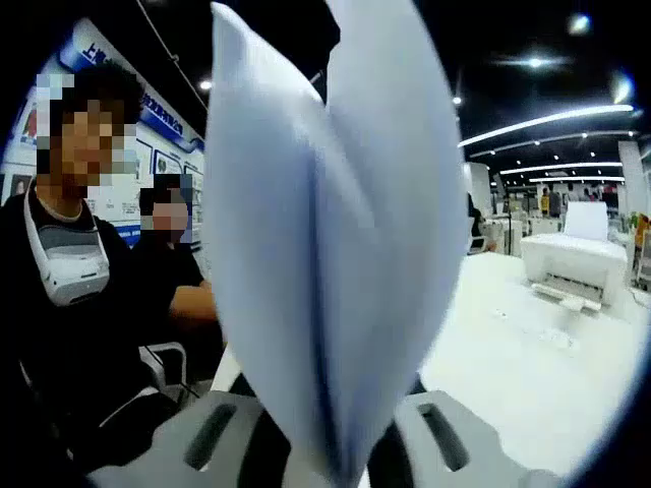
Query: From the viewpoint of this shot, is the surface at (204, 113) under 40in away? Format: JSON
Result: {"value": false}
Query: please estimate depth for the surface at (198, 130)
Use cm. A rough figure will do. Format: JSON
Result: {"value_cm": 261}
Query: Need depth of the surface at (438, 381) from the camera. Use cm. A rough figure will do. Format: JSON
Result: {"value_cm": 23}
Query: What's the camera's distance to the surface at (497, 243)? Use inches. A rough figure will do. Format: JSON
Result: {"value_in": 104}
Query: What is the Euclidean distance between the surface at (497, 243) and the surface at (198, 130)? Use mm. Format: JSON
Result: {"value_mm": 5132}
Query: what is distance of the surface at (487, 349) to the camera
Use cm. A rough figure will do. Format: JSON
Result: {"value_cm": 26}
